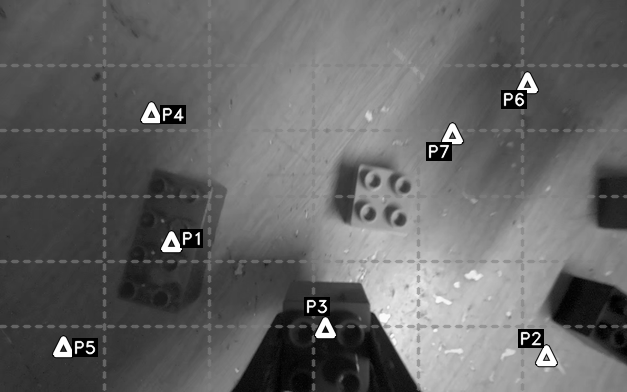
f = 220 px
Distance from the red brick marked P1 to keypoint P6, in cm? 23.1
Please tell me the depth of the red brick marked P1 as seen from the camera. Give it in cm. 10.8
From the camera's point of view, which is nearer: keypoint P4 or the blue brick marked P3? blue brick marked P3
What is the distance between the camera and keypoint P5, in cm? 12.0
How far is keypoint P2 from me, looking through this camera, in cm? 13.8
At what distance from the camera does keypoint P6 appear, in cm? 14.4
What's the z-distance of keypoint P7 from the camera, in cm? 13.9
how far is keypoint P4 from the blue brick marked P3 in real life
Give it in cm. 14.4
